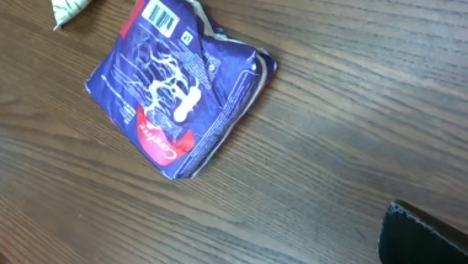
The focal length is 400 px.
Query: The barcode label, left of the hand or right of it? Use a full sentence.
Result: Compared with the jaws, the barcode label is off to the left.
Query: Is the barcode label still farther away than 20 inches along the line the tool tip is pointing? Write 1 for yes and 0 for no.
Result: 0
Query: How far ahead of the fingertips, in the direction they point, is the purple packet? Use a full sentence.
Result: The forward distance from the fingertips along the tool axis to the purple packet is 8.2 inches.
